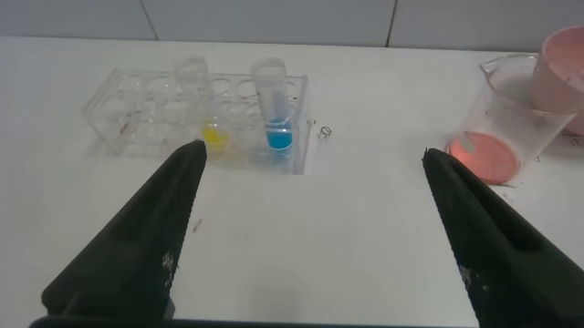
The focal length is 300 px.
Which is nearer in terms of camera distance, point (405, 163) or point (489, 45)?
point (405, 163)

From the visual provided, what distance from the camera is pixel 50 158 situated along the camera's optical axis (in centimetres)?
38.6

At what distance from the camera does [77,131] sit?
41.4 centimetres

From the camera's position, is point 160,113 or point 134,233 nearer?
point 134,233

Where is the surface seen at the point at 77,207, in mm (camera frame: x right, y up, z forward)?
(-243, -46, 336)

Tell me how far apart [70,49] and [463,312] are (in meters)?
0.71

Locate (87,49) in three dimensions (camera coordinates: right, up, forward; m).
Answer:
(-0.373, 0.217, 0.539)

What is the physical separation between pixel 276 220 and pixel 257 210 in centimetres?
2.3

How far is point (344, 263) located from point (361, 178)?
99 millimetres

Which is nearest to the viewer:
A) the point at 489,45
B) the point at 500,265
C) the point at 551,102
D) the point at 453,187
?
the point at 500,265

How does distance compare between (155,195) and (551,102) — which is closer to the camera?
(155,195)

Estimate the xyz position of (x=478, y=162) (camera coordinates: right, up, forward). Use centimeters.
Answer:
(19.3, 0.5, 30.1)

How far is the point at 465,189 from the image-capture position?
9.5 cm

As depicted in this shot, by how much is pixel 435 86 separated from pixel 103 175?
0.45m

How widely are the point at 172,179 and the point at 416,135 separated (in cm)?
32.8

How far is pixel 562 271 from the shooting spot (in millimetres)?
68

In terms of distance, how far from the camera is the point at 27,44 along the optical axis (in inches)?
22.35

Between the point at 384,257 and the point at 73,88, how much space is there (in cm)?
52.7

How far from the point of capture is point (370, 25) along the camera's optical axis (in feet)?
1.47

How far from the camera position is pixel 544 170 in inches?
12.44

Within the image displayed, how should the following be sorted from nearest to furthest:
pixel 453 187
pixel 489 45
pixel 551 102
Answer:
1. pixel 453 187
2. pixel 551 102
3. pixel 489 45

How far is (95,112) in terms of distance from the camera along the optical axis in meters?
0.43

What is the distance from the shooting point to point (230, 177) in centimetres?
34.1
